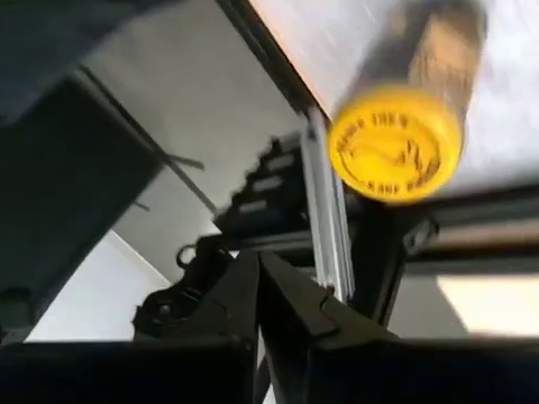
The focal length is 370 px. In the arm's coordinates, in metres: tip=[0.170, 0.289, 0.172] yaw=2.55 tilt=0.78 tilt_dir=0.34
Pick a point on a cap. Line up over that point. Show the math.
Cap: pixel (394, 134)
Spot straight below the gripper: (344, 126)
Error right in the picture ~ 0.018 m
Error up in the picture ~ 0.005 m (measured in the arm's xy plane; from this camera angle, the point appears below the landing spot)
Picture right, in the arm's axes = (cos(yaw), sin(yaw)) = (cos(2.55), sin(2.55)) = (-0.830, 0.558)
Picture up, in the arm's axes = (-sin(yaw), cos(yaw)) = (-0.558, -0.830)
Move = error right * picture right + error up * picture up = 0.018 * (-0.830, 0.558) + 0.005 * (-0.558, -0.830) = (-0.018, 0.006) m
New position = tip + move = (0.170, 0.289) + (-0.018, 0.006) = (0.152, 0.295) m
Distance to move = sqrt((-0.018)**2 + 0.006**2) = 0.019 m
Already lined up (within 0.02 m)? 0.019 < 0.02, so yes
